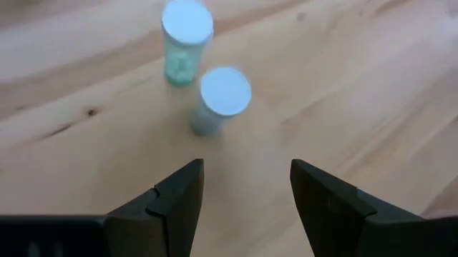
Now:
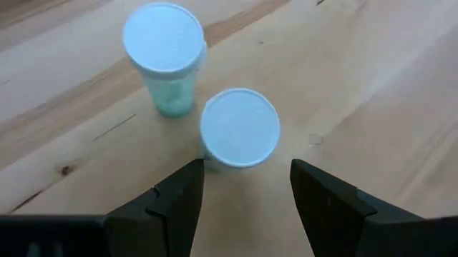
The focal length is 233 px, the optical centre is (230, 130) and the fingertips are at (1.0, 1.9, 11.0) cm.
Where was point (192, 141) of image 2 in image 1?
[188, 106]
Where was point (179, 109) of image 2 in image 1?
[182, 79]
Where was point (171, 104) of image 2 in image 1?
[177, 74]
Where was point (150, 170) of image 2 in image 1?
[152, 123]
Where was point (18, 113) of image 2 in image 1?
[64, 63]
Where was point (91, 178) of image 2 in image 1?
[110, 121]
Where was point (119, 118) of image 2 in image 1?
[137, 80]
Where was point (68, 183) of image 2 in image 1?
[92, 124]
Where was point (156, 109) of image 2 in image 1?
[165, 77]
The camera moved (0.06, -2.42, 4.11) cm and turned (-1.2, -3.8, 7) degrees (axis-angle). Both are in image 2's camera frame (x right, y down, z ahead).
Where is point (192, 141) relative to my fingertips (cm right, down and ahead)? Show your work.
Match in image 1: (188, 106)
Lens distortion: small
With the camera's turn undone = (188, 106) rotated by (1.2, 3.8, -7) degrees = (201, 106)
Disparity in y = 106 − 141 = -35 px
Pixels from centre = 106 − 130 = -24 px
Depth = (focal length × move down − pixels from centre × move ahead) / disparity = (233 × (-2.42) − (-24) × 4.11) / (-35) = (-563.86 − (-98.64)) / (-35) = -465.22 / (-35) = 13.3 cm
Right of the camera = (x − centre x) × depth / focal length = (192 − 230) × 13.3 / 233 = -2.2 cm
Down from the camera = (y − centre y) × depth / focal length = (141 − 130) × 13.3 / 233 = 0.6 cm
From the fingertips = (right, down, depth) − fingertips = (-2.2, 0.6, 13.3) − (1.0, 1.9, 11.0) = (-3.2, -1.3, 2.3) cm
Between the fingers? no
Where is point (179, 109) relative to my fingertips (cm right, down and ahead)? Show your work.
Match in image 1: (182, 79)
Lens distortion: small
With the camera's turn undone = (182, 79) rotated by (1.2, 3.8, -7) degrees = (192, 80)
Disparity in y = 80 − 109 = -29 px
Pixels from centre = 80 − 130 = -50 px
Depth = (focal length × move down − pixels from centre × move ahead) / disparity = (233 × (-2.42) − (-50) × 4.11) / (-29) = (-563.86 − (-205.5)) / (-29) = -358.36 / (-29) = 12.4 cm
Right of the camera = (x − centre x) × depth / focal length = (179 − 230) × 12.4 / 233 = -2.7 cm
Down from the camera = (y − centre y) × depth / focal length = (109 − 130) × 12.4 / 233 = -1.1 cm
From the fingertips = (right, down, depth) − fingertips = (-2.7, -1.1, 12.4) − (1.0, 1.9, 11.0) = (-3.7, -3.0, 1.4) cm
Between the fingers? no
